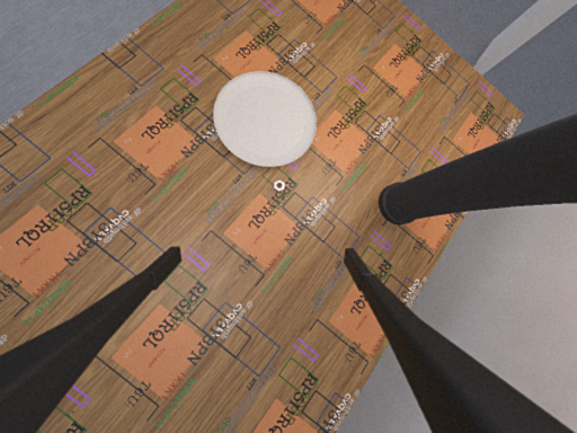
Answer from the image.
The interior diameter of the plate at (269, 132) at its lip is 8.0 inches.
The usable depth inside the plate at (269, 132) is 0.5 inches.
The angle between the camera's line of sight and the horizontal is 76°.
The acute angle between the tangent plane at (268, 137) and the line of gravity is 90°.
